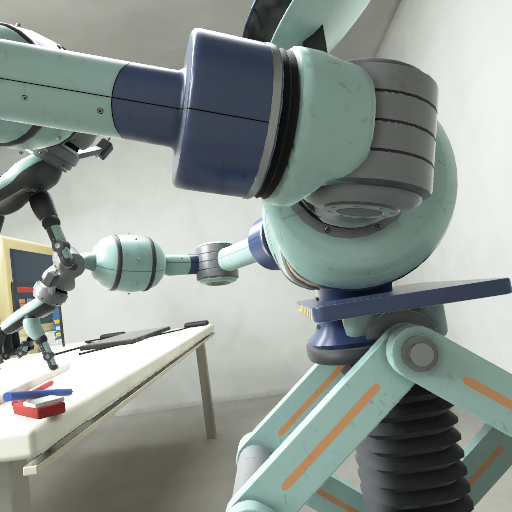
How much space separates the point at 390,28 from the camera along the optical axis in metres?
3.578

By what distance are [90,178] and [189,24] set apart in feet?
6.133

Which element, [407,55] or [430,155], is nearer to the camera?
[430,155]

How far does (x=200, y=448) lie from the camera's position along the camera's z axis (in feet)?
10.016

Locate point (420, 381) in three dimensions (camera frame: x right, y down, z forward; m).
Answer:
(0.154, 0.118, 0.460)

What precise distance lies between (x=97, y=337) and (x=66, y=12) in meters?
2.651

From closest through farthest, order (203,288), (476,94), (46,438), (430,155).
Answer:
(430,155) → (46,438) → (476,94) → (203,288)

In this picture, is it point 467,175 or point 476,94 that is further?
point 467,175

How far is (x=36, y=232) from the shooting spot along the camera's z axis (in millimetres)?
4482

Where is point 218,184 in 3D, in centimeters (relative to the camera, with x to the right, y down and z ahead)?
(-2.5, -4.8, 33.1)

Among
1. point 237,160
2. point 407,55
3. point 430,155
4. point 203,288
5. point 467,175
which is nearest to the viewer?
point 237,160

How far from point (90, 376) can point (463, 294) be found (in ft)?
3.813

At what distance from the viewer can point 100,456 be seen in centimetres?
318.0

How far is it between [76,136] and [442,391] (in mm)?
504

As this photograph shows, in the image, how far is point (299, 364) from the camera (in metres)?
4.334

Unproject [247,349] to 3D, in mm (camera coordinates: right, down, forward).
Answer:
(-75, 829, 4355)

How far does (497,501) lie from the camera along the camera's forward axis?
1862 mm

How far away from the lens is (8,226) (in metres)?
4.493

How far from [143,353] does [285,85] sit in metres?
1.666

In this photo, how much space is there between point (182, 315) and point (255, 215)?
3.646 ft

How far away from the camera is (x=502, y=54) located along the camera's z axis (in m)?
2.125

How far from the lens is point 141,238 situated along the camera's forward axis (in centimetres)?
102.3
